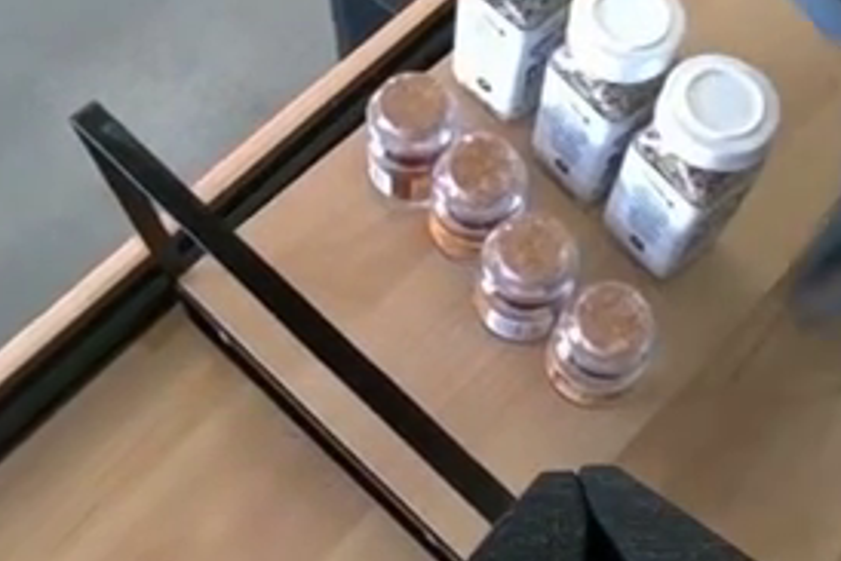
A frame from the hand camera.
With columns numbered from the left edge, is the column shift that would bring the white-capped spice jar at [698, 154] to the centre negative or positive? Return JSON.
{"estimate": "negative"}
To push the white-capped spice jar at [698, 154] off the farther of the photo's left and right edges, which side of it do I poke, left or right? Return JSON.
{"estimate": "right"}
